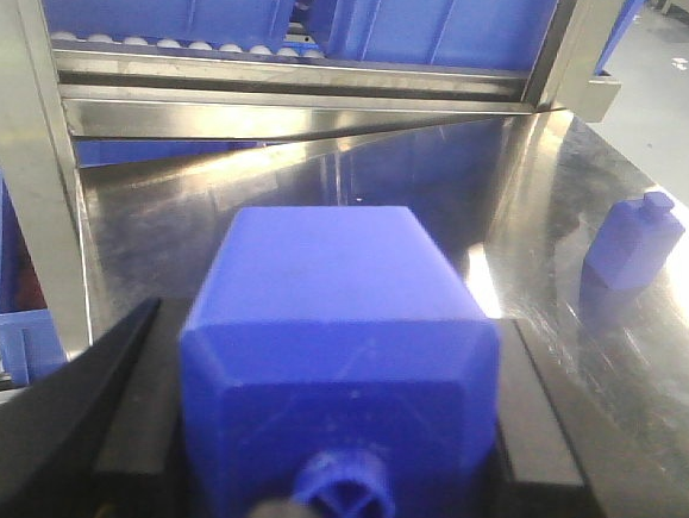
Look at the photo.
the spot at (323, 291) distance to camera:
86 mm
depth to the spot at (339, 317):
79 mm
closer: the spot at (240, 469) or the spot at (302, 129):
the spot at (240, 469)
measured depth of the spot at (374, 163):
635 mm
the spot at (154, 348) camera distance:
97 mm
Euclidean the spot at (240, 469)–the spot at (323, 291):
26 mm
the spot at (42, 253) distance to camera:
588 mm
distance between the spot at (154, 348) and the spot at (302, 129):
573 mm
